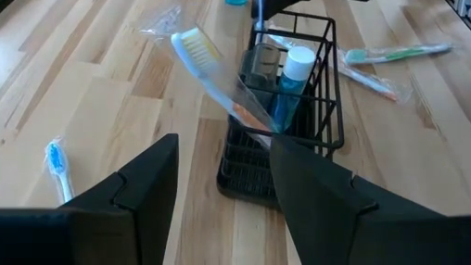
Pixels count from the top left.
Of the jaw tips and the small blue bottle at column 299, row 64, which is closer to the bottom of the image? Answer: the jaw tips
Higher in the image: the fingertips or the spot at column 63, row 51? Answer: the spot at column 63, row 51
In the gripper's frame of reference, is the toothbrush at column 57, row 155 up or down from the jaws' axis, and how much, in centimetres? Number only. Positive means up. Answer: -8.2
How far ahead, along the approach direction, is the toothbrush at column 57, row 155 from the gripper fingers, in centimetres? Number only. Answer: 13.9
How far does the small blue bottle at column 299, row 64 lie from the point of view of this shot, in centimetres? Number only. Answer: 24.5
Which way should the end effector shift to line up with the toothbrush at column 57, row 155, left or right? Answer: left
